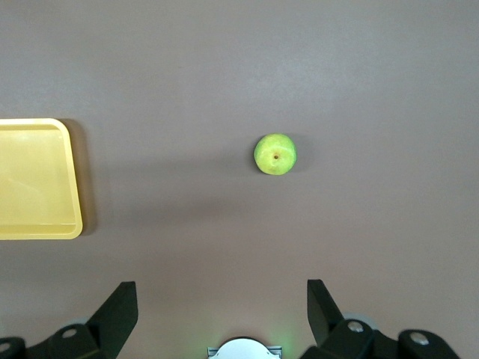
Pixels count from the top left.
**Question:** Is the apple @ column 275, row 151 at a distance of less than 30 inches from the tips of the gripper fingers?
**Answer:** Yes

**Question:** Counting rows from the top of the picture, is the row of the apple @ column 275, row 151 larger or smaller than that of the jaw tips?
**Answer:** Smaller

